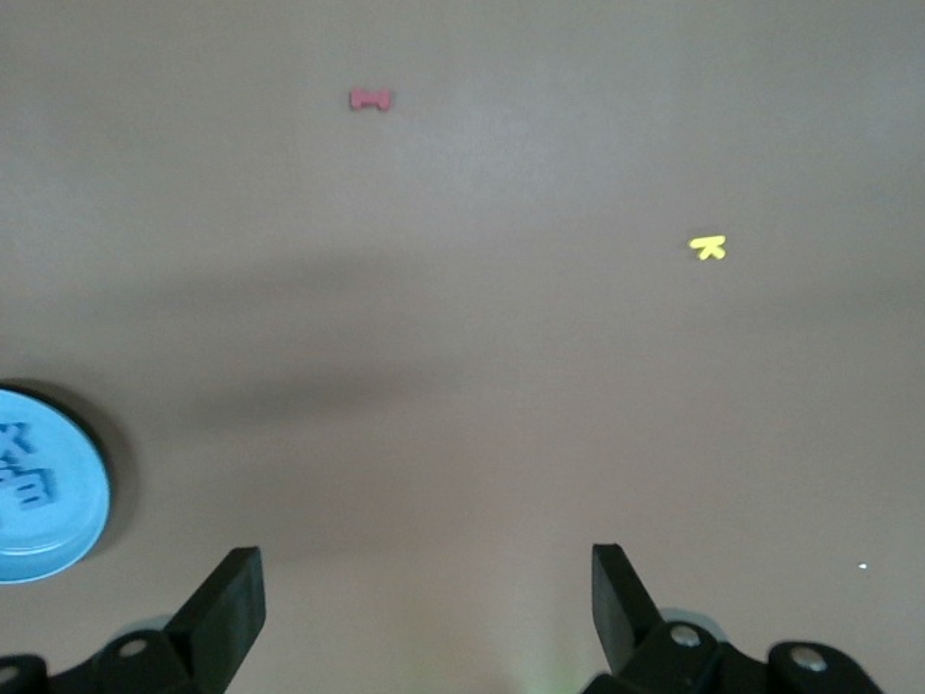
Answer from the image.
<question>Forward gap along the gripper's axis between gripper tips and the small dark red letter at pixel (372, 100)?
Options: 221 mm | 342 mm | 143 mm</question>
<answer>342 mm</answer>
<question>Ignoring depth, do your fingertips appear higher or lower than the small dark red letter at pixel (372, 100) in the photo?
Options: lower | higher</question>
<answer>lower</answer>
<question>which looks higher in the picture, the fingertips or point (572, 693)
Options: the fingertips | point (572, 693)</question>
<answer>the fingertips</answer>
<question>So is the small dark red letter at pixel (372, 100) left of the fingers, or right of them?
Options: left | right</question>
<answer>left</answer>
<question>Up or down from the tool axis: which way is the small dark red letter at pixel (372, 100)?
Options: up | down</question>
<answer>up</answer>
